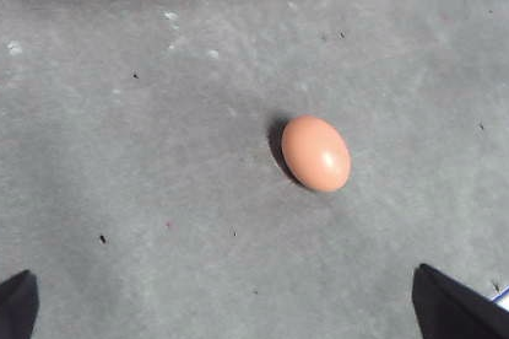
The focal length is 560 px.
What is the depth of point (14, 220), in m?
0.312
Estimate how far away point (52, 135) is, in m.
0.345
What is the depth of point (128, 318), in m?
0.316
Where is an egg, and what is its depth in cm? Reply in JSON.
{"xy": [318, 159], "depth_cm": 39.3}
